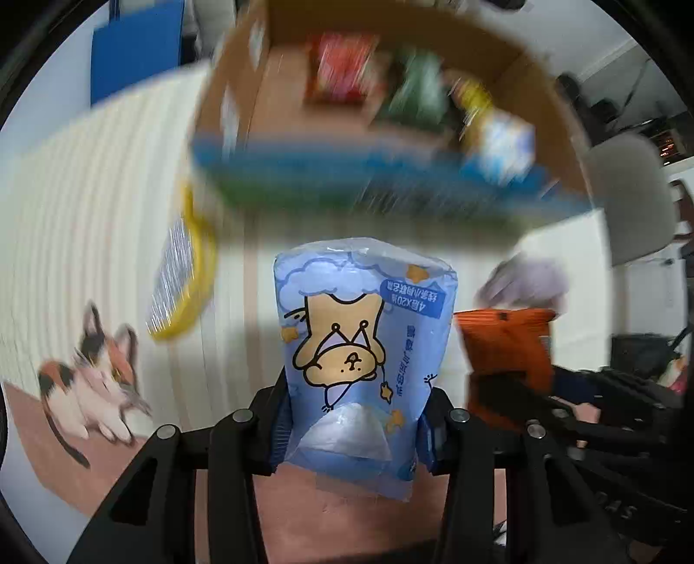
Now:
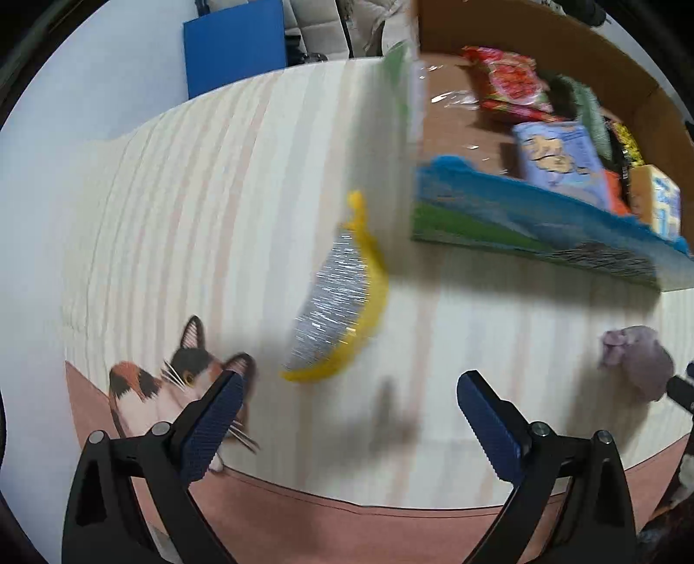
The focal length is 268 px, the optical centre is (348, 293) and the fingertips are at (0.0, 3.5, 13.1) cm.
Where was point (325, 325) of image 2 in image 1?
[170, 291]
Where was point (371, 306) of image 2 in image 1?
[196, 272]
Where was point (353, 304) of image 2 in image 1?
[185, 272]
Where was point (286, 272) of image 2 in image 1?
[146, 256]
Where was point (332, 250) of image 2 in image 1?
[173, 233]
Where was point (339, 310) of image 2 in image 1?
[177, 278]
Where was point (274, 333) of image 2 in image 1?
[142, 305]
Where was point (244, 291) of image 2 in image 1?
[121, 277]
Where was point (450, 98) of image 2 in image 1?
[287, 83]
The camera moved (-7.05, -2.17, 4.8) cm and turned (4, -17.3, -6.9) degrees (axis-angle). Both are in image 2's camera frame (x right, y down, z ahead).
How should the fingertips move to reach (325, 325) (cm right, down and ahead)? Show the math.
Same point in image 1: (170, 291)
Lens distortion: too large to triangulate
Depth by eye ≈ 18.5 cm
Right of the camera = (x - centre x) × depth / focal length = (325 - 348) × 18.5 / 268 = -1.6 cm
Down from the camera = (y - centre y) × depth / focal length = (325 - 293) × 18.5 / 268 = 2.2 cm
Offset = (right, down, depth) - fingertips = (-1.6, 2.2, 18.5) - (0.0, 3.5, 13.1) = (-1.6, -1.3, 5.4) cm
Would the fingertips close on that exact spot? no
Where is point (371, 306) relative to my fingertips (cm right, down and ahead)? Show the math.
Same point in image 1: (196, 272)
Lens distortion: too large to triangulate
Depth by eye ≈ 18.0 cm
Right of the camera = (x - centre x) × depth / focal length = (371 - 348) × 18.0 / 268 = 1.5 cm
Down from the camera = (y - centre y) × depth / focal length = (306 - 293) × 18.0 / 268 = 0.9 cm
Offset = (right, down, depth) - fingertips = (1.5, 0.9, 18.0) - (0.0, 3.5, 13.1) = (1.5, -2.6, 4.9) cm
Would the fingertips close on that exact spot? no
